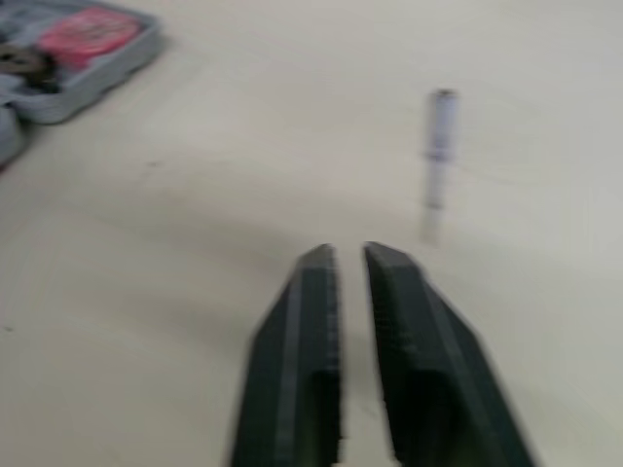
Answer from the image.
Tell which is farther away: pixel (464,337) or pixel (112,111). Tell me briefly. Pixel (112,111), it's more distant.
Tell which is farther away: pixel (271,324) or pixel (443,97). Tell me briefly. Pixel (443,97), it's more distant.
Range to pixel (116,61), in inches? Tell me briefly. Around 9.8 in.
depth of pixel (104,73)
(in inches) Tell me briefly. About 9.6 in from the camera.
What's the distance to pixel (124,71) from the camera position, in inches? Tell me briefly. The depth is 10.0 in.
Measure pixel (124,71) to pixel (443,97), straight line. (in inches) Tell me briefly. Around 8.5 in.
